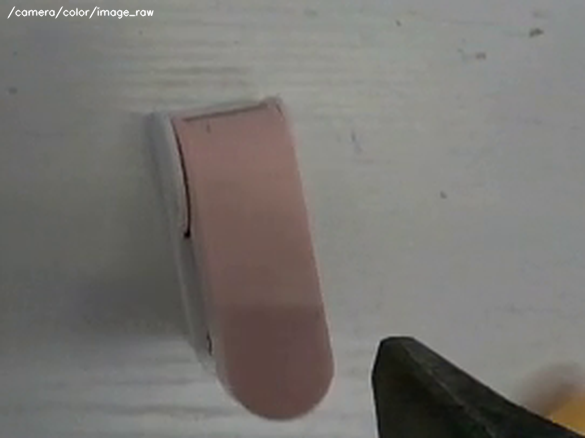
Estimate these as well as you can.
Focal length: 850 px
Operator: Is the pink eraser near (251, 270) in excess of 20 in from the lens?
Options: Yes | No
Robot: No
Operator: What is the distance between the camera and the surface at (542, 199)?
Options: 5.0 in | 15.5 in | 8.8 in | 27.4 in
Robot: 8.8 in
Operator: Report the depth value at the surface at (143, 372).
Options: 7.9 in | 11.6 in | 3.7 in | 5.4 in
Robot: 7.9 in
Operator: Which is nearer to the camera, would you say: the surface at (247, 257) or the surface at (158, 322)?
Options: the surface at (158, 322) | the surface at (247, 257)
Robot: the surface at (247, 257)
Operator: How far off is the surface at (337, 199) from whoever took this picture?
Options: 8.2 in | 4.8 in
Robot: 8.2 in
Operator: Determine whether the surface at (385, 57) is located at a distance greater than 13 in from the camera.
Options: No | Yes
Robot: No
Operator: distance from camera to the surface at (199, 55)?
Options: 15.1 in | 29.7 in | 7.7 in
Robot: 7.7 in
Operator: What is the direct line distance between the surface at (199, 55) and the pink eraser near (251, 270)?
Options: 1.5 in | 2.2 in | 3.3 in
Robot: 2.2 in
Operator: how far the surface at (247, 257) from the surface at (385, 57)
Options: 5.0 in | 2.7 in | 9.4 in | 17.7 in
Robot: 2.7 in
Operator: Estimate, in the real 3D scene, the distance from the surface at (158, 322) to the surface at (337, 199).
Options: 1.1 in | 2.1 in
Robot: 2.1 in
